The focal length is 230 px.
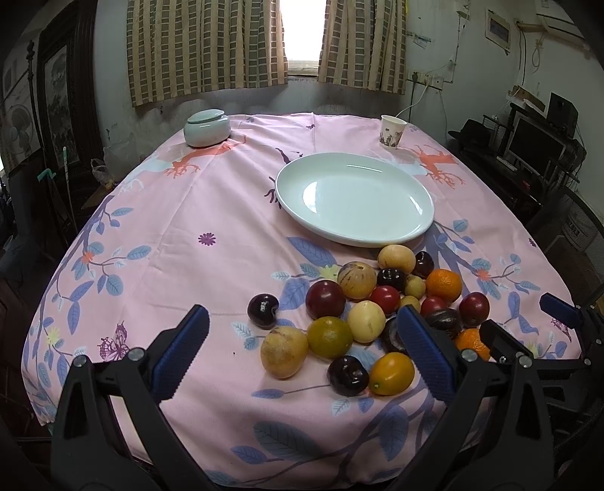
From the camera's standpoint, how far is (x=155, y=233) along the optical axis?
12.05 inches

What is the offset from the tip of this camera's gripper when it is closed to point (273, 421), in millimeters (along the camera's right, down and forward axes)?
(-21, 103, 5)

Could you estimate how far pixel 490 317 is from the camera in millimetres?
207

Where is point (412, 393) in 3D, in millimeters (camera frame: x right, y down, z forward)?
(94, 131, 149)

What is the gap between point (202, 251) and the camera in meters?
0.28

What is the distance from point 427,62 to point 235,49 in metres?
1.05

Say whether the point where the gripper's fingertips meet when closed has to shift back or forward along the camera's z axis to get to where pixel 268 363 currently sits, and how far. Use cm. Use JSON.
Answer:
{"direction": "forward", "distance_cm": 3.0}

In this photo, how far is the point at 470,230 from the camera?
0.33m

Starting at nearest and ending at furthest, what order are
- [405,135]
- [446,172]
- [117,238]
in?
[117,238], [446,172], [405,135]

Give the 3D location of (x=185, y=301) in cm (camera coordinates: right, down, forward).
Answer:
(-12.9, 7.0, 23.0)

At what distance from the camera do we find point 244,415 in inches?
5.46

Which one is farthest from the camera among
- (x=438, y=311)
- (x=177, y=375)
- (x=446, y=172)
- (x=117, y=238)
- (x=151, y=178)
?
(x=446, y=172)

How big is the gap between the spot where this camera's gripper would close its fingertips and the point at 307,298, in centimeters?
9.1

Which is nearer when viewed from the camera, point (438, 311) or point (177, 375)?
point (177, 375)

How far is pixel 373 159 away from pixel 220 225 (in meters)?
0.32

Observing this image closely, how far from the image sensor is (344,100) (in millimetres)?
1111

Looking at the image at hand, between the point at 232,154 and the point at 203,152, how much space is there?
103mm

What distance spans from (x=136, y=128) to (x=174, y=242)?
137.3 cm

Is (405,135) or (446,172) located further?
(405,135)

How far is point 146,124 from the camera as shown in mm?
1077

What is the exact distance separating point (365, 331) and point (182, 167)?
1.654 feet

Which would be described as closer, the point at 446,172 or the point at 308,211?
the point at 308,211

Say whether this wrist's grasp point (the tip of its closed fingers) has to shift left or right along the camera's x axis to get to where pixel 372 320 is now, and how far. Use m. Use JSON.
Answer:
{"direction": "right", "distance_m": 0.062}

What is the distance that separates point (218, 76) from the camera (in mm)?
899

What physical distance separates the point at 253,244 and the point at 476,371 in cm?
27.8

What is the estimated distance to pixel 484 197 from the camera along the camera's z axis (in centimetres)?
39.5

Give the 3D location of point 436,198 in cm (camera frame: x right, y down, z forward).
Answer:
(26.4, -8.1, 39.6)
